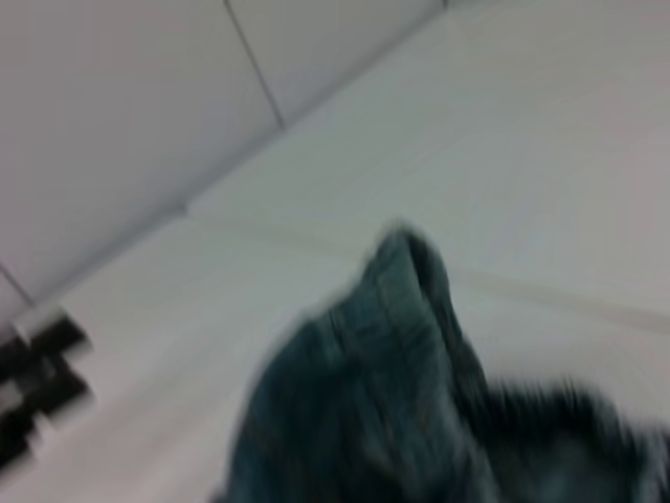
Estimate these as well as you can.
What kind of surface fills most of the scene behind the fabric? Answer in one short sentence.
It is a plain, pale, smooth surface.
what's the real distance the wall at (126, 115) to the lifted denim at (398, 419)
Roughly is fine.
584 mm
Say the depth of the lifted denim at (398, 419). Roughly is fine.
264 mm
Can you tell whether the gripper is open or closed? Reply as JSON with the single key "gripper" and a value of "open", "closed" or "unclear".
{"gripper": "unclear"}
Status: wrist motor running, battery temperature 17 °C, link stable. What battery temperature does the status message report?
17 °C
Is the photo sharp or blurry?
Quite blurry
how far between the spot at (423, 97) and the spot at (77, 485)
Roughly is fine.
566 mm
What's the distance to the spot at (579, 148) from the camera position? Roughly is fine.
561 mm
